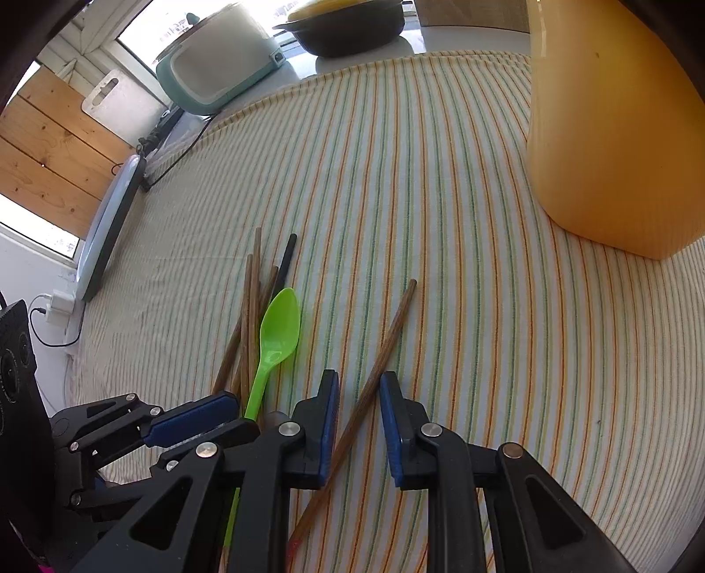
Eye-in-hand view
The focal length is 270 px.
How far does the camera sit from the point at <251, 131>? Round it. The depth is 23 centimetres.
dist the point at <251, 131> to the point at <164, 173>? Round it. I'd say 14 centimetres.
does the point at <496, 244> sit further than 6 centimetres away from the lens Yep
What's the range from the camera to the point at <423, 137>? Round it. Its depth is about 16 centimetres.
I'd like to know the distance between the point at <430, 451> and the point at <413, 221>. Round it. The distance is about 12 centimetres.
